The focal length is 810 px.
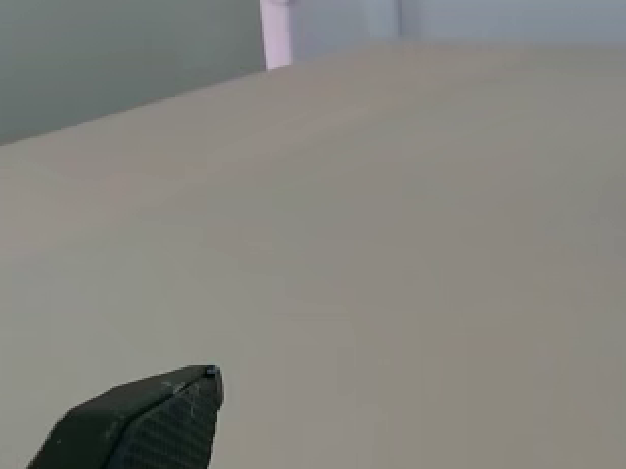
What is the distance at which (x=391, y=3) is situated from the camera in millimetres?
905

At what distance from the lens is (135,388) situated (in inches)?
3.56

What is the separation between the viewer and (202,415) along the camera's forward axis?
99 mm

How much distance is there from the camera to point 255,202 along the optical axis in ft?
1.24

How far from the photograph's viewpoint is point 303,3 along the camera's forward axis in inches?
35.84

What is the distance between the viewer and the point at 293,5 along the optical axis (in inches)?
35.94

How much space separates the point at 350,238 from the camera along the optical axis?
0.32m

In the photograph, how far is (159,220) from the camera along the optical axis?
1.211 ft

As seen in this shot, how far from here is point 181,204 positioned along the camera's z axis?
38.7cm
